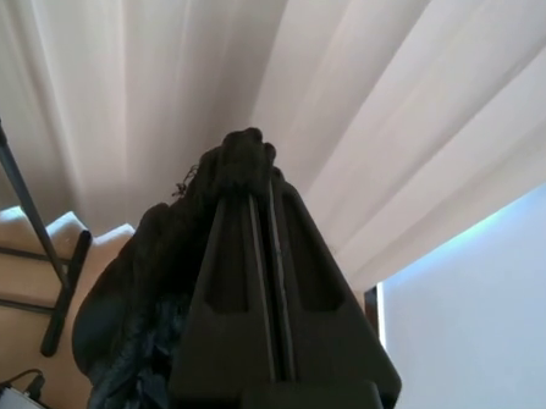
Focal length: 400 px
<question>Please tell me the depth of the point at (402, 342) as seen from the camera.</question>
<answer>about 124.7 centimeters</answer>
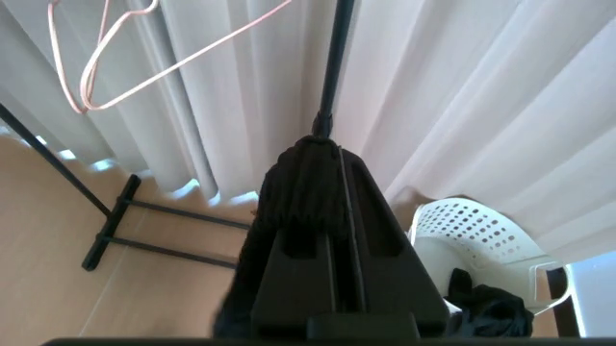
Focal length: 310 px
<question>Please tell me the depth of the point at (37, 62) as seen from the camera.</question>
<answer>about 93.4 centimeters</answer>
